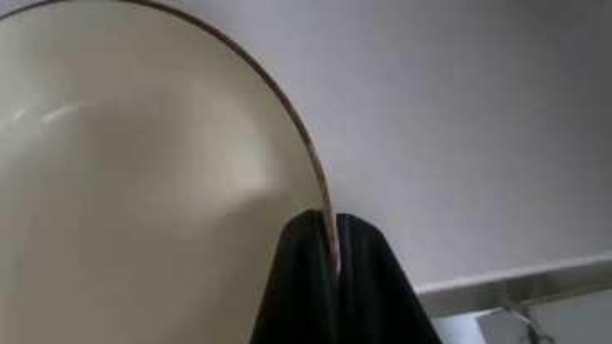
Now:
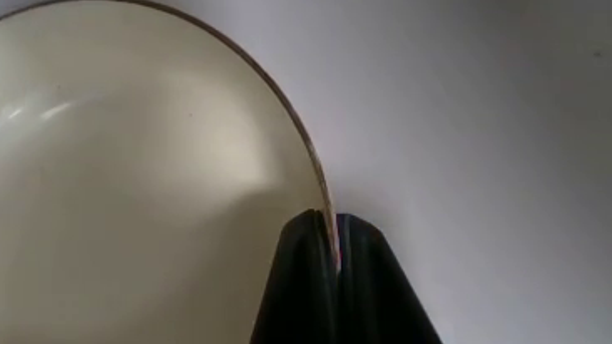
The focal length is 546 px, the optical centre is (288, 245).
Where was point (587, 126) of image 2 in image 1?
[579, 74]
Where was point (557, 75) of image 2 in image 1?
[554, 30]
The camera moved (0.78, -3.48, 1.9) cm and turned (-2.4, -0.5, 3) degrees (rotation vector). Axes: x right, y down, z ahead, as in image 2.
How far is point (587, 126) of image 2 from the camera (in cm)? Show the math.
Match in image 1: (579, 74)
Lens distortion: small
Without the rotation = (579, 74) rotated by (2.4, 0.5, -3) degrees = (579, 32)
Disparity in y = 32 − 126 = -94 px
Pixels from centre = 32 − 245 = -213 px
Depth = (focal length × move down − pixels from centre × move ahead) ÷ disparity = (546 × (-3.48) − (-213) × 1.9) ÷ (-94) = (-1900.08 − (-404.7)) ÷ (-94) = -1495.38 ÷ (-94) = 15.9 cm
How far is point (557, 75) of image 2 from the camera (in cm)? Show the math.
Match in image 1: (554, 30)
Lens distortion: small
Without the rotation = (554, 30) rotated by (2.4, 0.5, -3) degrees = (552, -12)
Disparity in y = -12 − 75 = -87 px
Pixels from centre = -12 − 245 = -257 px
Depth = (focal length × move down − pixels from centre × move ahead) ÷ disparity = (546 × (-3.48) − (-257) × 1.9) ÷ (-87) = (-1900.08 − (-488.3)) ÷ (-87) = -1411.78 ÷ (-87) = 16.2 cm
